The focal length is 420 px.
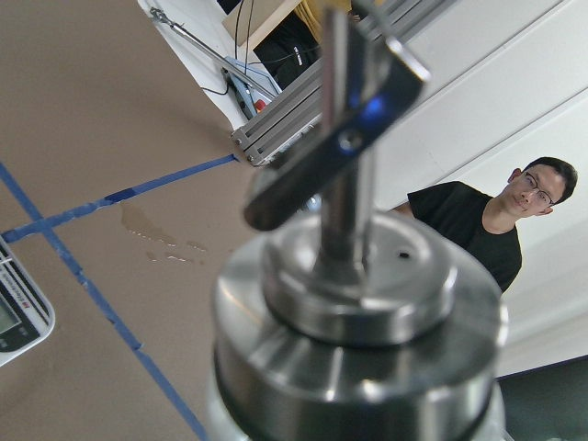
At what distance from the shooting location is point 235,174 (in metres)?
0.640

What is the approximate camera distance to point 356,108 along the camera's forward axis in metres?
0.104

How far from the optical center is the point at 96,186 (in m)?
0.418

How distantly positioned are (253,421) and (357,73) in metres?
0.094

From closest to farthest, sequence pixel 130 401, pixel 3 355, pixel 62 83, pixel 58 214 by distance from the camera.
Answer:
1. pixel 3 355
2. pixel 130 401
3. pixel 58 214
4. pixel 62 83

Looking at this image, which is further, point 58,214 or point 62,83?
point 62,83

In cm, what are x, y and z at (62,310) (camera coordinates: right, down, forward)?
(-17.8, 7.0, 32.4)

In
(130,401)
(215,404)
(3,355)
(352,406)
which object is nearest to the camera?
(352,406)

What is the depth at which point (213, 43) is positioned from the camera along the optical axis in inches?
44.98

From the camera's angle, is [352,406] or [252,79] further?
[252,79]

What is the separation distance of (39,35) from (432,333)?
0.537 meters

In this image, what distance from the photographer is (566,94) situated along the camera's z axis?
7.119ft

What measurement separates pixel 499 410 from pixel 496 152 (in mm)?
2496

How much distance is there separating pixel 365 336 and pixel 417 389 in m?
0.017

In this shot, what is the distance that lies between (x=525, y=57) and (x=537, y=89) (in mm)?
177

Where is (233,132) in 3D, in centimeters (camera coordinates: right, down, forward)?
(-9.8, -13.8, 68.1)

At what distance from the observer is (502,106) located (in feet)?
7.481

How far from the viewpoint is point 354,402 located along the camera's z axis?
0.102 metres

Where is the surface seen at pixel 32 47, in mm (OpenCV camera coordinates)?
(-282, -185, 454)

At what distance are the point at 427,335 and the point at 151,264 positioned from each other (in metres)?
0.352

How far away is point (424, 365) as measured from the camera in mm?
108

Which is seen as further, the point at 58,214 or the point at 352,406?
the point at 58,214

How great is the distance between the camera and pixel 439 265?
122mm
